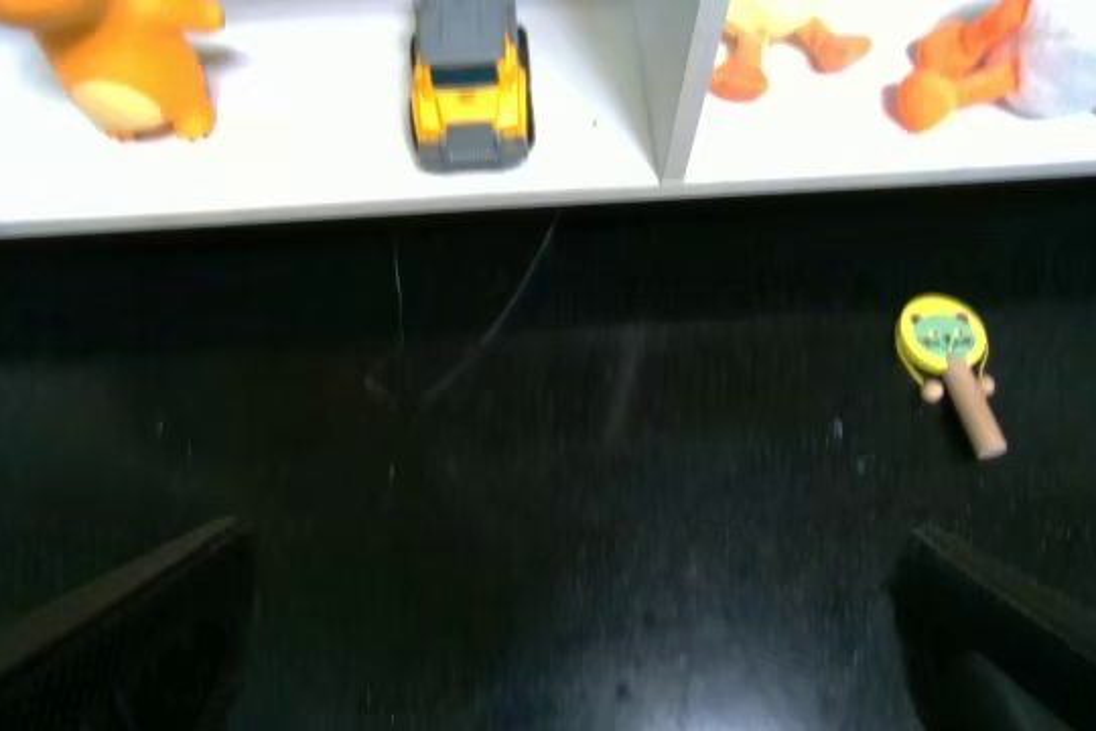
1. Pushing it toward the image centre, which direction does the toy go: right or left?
Right
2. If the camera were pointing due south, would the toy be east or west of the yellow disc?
East
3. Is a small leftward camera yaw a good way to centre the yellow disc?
No
